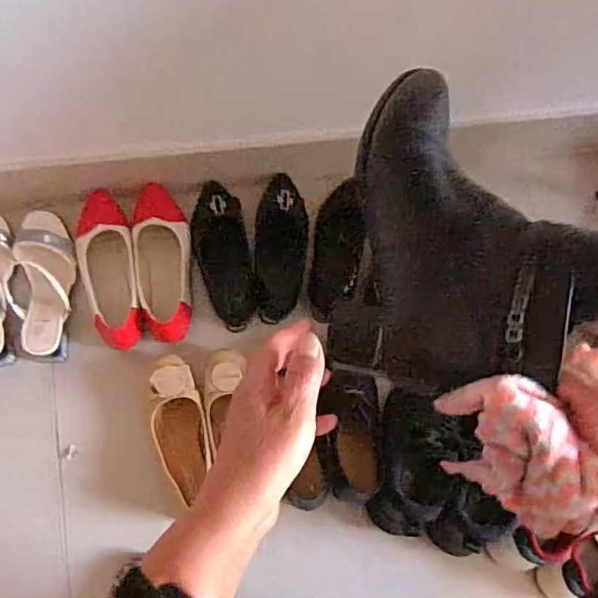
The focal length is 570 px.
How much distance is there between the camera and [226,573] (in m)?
0.29

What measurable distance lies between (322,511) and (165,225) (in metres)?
0.48

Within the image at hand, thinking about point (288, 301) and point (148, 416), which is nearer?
point (148, 416)

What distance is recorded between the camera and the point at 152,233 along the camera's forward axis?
2.856 feet

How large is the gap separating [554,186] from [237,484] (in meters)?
0.90

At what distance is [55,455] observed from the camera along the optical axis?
2.605 ft

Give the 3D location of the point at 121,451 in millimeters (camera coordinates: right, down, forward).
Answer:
(-274, 235, 827)

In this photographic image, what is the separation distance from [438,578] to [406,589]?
49 mm

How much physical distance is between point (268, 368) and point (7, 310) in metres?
0.60

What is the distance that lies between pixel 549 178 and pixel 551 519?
0.81 m

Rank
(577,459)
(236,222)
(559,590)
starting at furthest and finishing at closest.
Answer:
(236,222)
(559,590)
(577,459)

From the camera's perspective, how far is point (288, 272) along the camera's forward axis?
88.5 cm

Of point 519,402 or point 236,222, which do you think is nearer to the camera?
point 519,402

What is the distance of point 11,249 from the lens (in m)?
0.85

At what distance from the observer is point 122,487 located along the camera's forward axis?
81.3cm

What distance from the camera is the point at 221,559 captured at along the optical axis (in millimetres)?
285

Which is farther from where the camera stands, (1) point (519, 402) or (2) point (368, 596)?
(2) point (368, 596)

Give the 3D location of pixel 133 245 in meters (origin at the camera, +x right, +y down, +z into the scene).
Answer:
(-0.248, -0.073, 0.863)

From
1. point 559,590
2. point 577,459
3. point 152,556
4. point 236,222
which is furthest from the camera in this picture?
point 236,222

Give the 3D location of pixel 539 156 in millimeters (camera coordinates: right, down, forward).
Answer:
(398, -224, 1032)

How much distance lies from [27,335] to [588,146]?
919 mm

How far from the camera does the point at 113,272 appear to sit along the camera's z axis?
2.780 ft

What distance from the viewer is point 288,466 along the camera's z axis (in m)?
0.31
